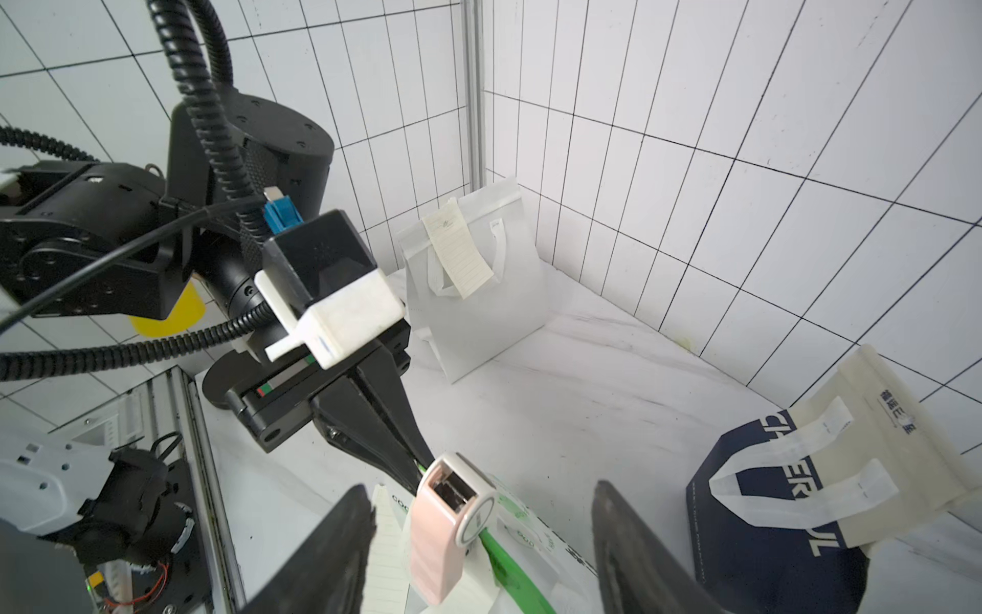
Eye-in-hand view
Question: L/R offset to the pink-and-white stapler @ 447,511 from the tips?
Answer: Probably 1.3 centimeters left.

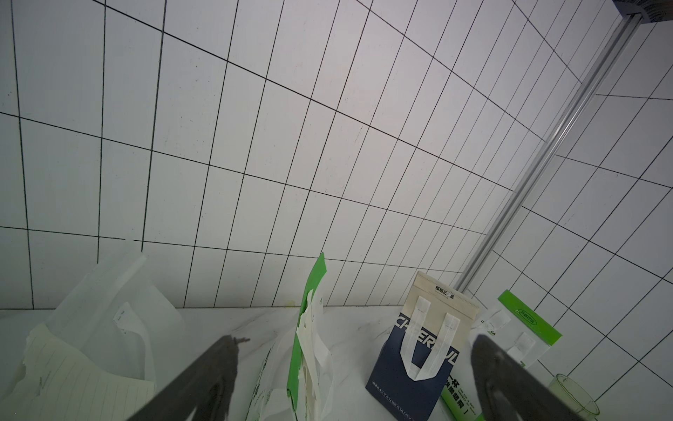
Question: L/R offset to the lined cream slip @ 72,376 from the tips?
Answer: Probably 21.3 centimeters left.

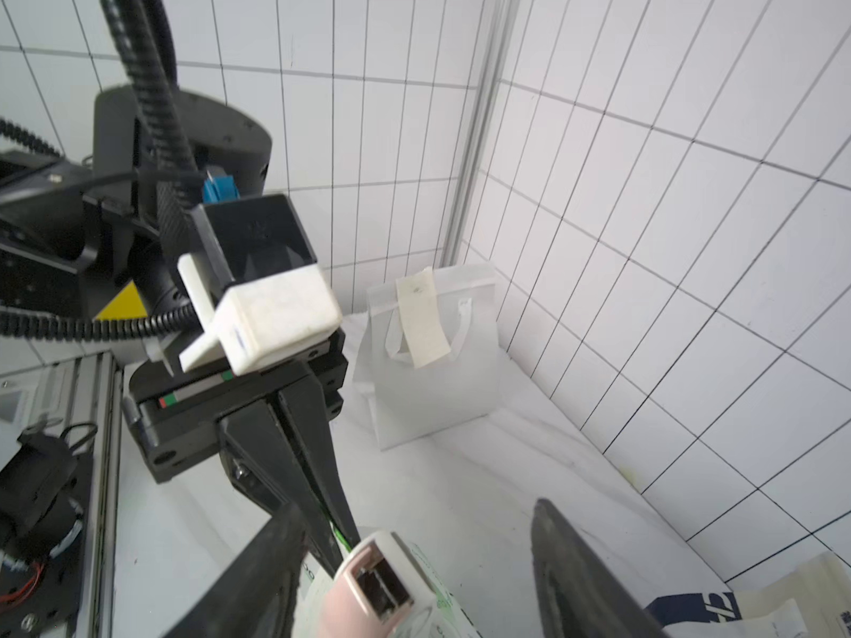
Question: L/R offset to the pink-and-white stapler @ 376,591 from the tips?
Answer: Probably 1.3 centimeters left.

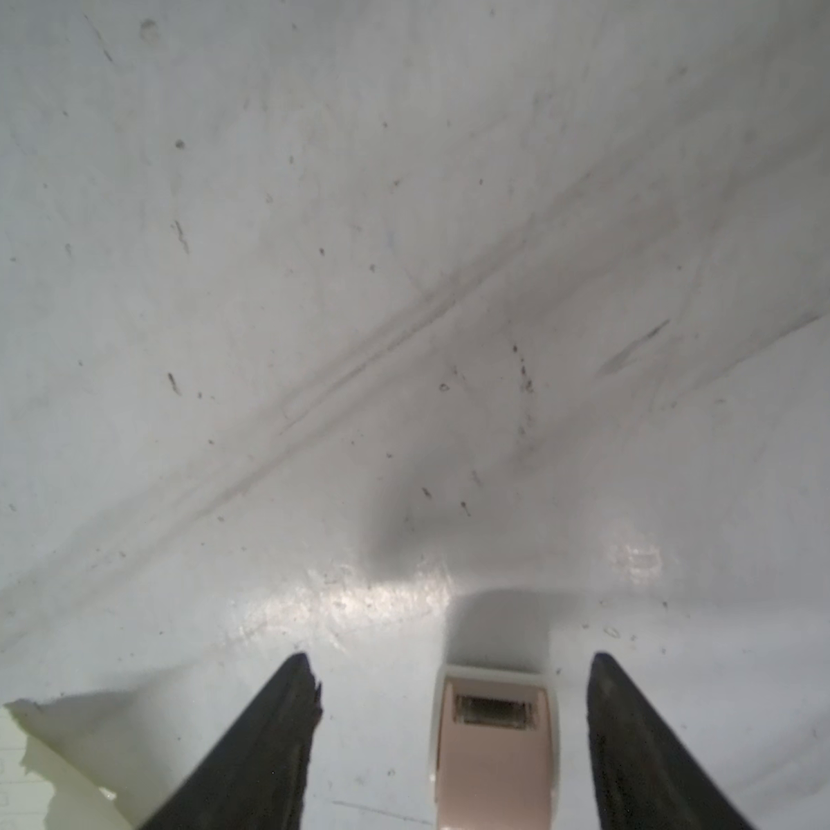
Question: L/R offset to the pink stapler @ 492,746 from the tips?
Answer: Probably 0.9 centimeters right.

